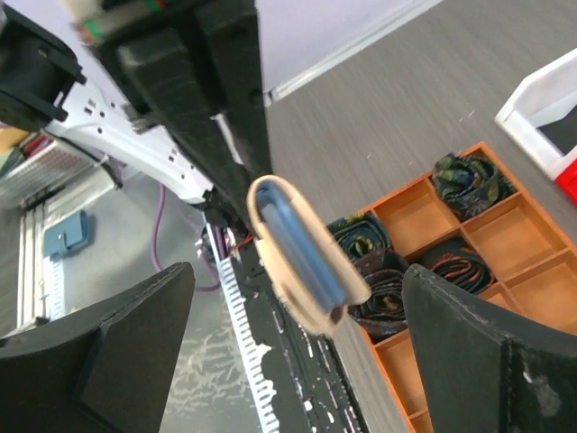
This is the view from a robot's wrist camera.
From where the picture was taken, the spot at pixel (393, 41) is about 27.6 inches away.
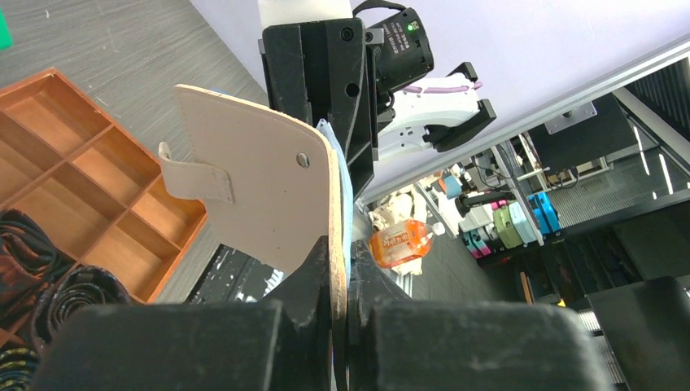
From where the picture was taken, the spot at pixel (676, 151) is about 172.7 inches away.
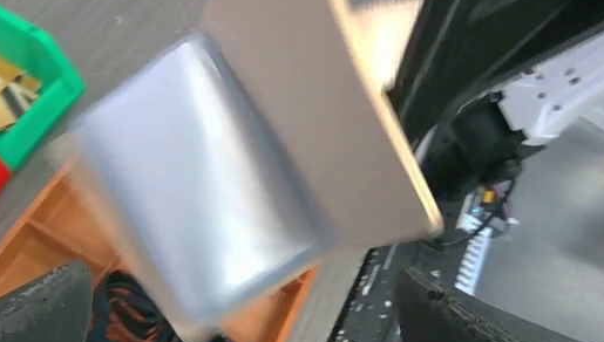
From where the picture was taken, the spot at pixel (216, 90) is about 6.8 inches away.
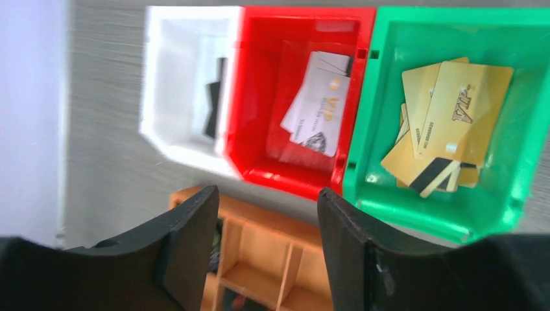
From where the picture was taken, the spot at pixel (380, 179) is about 11.6 inches away.
